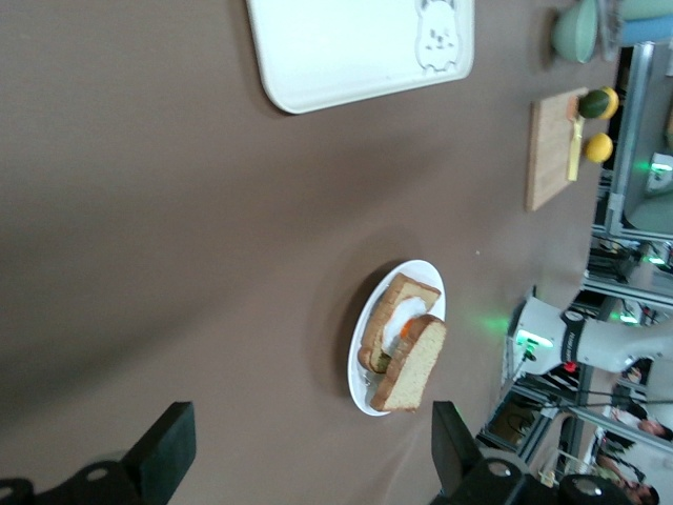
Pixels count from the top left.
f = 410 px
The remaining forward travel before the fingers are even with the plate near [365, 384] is 37.3 cm.
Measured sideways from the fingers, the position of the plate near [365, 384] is 4.4 cm to the right.
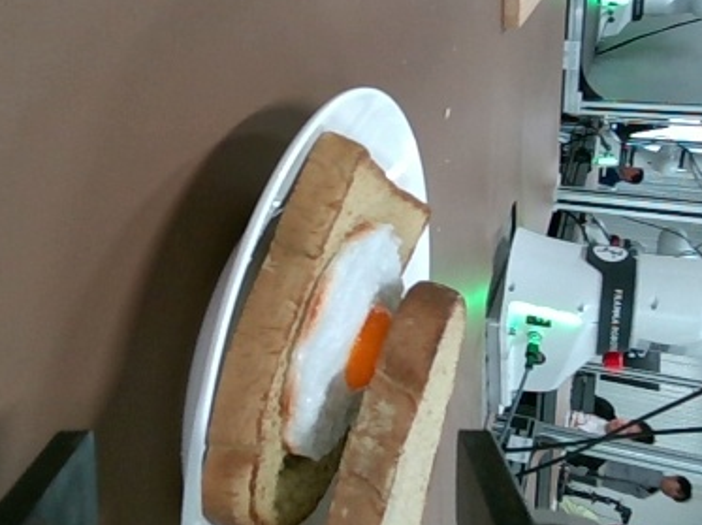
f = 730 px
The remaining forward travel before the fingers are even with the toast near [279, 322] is 6.7 cm.
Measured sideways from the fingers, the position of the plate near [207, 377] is 1.7 cm to the left.
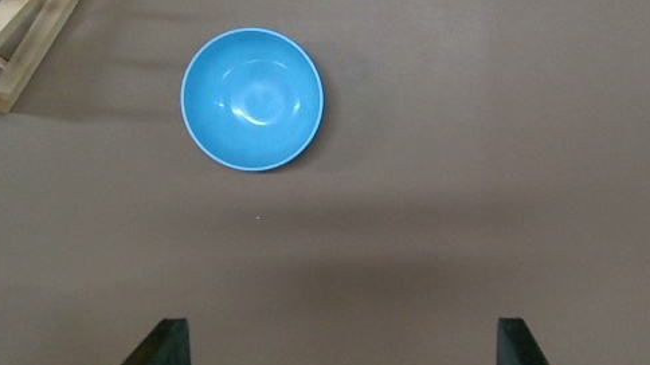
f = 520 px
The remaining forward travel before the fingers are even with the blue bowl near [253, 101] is 37.4 cm.
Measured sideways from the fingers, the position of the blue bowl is 11.8 cm to the left.
